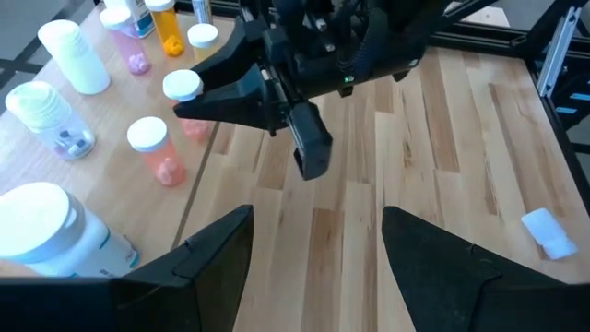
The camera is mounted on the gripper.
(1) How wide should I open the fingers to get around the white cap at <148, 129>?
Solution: 2.6 cm
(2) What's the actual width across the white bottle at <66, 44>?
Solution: 3.4 cm
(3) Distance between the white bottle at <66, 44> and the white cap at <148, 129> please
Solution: 13.4 cm
